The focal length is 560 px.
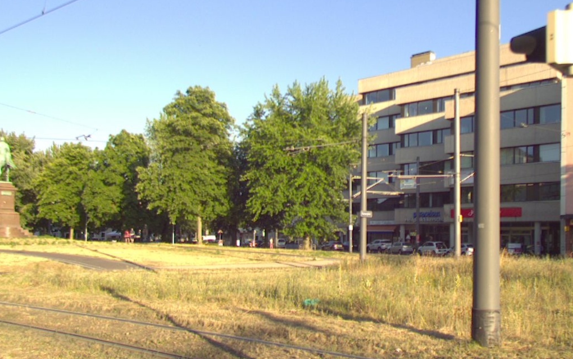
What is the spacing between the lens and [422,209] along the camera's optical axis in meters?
72.0

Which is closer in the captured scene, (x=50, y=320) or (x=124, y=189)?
(x=50, y=320)

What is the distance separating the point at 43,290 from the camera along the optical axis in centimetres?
1633

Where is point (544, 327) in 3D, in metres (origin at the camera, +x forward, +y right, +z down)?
(9.41, 4.43, 2.47)

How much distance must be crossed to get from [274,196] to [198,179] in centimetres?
928

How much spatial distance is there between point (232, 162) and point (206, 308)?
158 feet

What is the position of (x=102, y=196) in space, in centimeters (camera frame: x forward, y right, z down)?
(7409, -2414, 222)

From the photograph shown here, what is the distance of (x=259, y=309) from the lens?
12.0 meters

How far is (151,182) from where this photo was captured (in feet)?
189

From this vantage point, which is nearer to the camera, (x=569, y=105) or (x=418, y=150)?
(x=569, y=105)

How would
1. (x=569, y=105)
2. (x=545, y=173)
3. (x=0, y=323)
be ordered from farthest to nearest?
(x=545, y=173), (x=569, y=105), (x=0, y=323)

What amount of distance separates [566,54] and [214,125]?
53.6 metres

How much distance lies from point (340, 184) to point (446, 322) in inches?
1703

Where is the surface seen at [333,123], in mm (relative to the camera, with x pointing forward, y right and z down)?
(52787, 4399, -5000)

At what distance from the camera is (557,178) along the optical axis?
5657 cm

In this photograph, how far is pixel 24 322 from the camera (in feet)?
32.6

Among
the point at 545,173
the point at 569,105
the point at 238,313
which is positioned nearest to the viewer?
the point at 238,313

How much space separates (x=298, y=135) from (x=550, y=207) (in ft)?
91.5

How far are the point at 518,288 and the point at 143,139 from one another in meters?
69.4

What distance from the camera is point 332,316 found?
35.2 feet

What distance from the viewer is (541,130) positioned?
58086 mm

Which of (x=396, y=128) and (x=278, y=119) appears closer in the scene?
(x=278, y=119)

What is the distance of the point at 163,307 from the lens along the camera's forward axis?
464 inches
